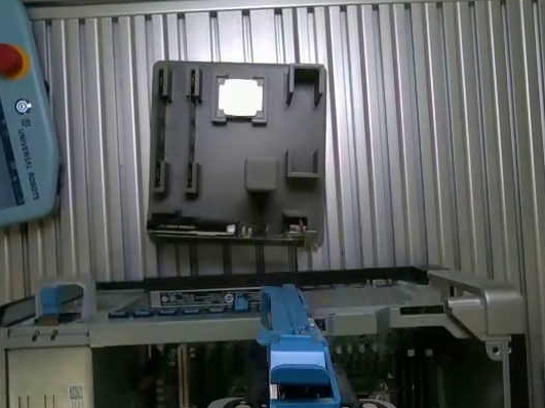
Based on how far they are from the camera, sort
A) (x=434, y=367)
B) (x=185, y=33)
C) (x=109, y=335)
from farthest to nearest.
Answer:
(x=185, y=33)
(x=434, y=367)
(x=109, y=335)

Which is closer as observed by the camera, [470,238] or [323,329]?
[323,329]

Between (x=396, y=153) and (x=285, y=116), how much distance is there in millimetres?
140

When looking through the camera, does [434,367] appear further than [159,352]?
Yes

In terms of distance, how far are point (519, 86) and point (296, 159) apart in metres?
0.292

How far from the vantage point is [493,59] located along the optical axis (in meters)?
0.504

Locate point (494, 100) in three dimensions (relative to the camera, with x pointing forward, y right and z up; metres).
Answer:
(0.499, 0.270, 0.126)

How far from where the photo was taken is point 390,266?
0.483 meters

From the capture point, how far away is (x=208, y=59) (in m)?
0.487

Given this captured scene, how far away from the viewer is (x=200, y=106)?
471 mm

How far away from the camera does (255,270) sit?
1.558 ft

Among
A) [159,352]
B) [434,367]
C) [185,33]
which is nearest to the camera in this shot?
[159,352]

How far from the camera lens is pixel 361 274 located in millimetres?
460

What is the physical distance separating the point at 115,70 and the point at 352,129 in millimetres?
293

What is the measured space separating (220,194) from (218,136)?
6.7 cm

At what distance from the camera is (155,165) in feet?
1.451

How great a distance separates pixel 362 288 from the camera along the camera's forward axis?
423 millimetres

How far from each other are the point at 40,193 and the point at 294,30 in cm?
34.9

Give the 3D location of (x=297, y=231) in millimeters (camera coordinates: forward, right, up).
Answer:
(412, 25, -28)

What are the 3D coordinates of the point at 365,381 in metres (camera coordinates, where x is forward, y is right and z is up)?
(0.458, 0.107, -0.205)

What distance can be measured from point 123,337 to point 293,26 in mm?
396

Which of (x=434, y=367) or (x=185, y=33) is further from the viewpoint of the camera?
(x=185, y=33)

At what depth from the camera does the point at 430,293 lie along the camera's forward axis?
1.242 ft
